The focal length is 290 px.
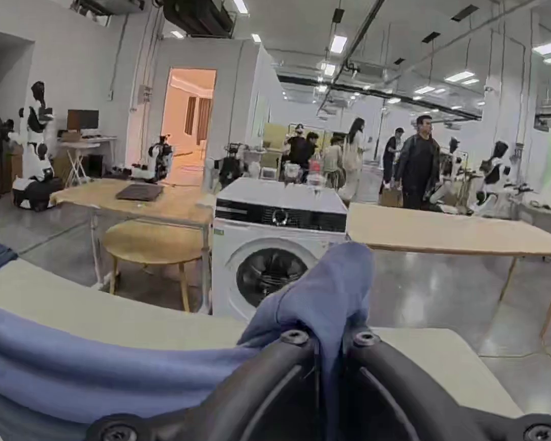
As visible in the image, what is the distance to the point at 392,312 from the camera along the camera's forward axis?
2.03m

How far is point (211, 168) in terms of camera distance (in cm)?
265.0

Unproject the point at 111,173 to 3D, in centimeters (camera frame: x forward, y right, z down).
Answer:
(515.9, -327.1, -84.5)

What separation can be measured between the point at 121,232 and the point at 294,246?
4.001 feet

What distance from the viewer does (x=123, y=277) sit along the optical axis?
196.7 centimetres

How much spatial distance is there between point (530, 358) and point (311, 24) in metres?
8.88

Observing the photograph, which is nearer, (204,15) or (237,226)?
(237,226)

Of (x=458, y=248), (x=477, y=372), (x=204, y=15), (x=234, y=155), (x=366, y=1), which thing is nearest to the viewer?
(x=477, y=372)

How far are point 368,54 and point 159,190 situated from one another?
320.80 inches

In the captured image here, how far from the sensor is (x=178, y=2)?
12.862ft

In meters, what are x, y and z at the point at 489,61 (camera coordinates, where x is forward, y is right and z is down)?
(4.612, 4.740, -3.619)

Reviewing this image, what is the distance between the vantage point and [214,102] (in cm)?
573.5

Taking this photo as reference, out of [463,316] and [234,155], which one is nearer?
[463,316]

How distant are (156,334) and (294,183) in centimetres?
116.0

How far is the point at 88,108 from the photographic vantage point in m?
4.75

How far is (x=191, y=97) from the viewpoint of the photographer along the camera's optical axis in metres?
6.13

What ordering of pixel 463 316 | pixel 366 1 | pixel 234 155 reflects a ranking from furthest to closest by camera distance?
pixel 366 1, pixel 234 155, pixel 463 316

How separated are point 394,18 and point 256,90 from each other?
4641 millimetres

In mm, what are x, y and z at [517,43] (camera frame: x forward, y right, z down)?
(3869, 5087, -3811)

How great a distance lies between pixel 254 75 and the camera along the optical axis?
5633 millimetres

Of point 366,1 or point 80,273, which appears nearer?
point 80,273

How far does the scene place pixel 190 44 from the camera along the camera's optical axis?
541.2cm

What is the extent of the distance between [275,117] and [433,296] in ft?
22.14
